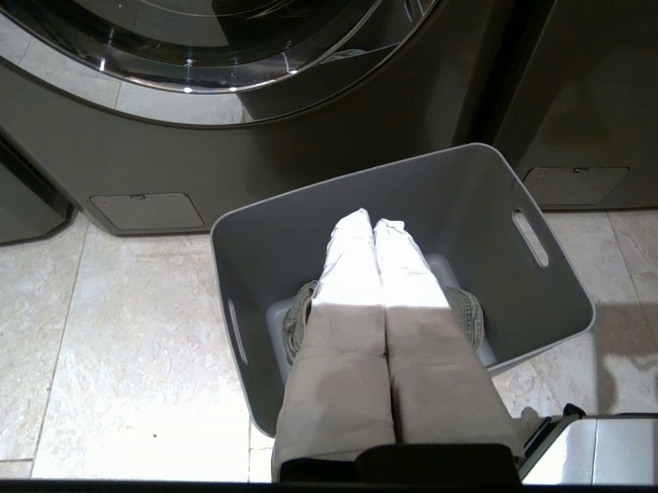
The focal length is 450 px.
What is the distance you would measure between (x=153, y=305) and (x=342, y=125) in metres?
0.45

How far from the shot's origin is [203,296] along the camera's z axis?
785 mm

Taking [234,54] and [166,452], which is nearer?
[234,54]

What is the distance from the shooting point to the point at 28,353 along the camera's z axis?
2.437 feet

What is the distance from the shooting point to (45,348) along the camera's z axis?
0.75m

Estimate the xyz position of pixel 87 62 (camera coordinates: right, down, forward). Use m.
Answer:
(-0.251, -0.191, 0.464)

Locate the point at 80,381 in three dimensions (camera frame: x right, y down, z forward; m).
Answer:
(-0.403, 0.220, 0.718)

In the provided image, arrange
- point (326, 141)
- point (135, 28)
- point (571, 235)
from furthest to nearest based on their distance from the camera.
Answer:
point (571, 235)
point (326, 141)
point (135, 28)

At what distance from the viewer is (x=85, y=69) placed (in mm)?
468

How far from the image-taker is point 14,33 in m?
0.43

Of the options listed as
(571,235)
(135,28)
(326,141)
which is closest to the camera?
(135,28)

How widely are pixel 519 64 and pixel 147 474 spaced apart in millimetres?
776

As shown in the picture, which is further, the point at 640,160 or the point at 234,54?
the point at 640,160

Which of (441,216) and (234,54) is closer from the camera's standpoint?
(234,54)

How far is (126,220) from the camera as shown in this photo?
75.8 centimetres

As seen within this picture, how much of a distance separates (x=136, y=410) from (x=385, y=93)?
60.2 cm

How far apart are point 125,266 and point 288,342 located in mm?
358

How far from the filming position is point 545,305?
54.3cm

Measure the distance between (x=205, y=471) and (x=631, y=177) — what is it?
0.82 meters

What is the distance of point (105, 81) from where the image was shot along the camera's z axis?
48.4cm

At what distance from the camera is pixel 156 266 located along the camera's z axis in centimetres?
81.6

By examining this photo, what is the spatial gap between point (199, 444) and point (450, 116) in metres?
0.61

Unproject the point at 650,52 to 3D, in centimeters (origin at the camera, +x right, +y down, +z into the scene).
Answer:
(37.5, -22.7, 51.7)
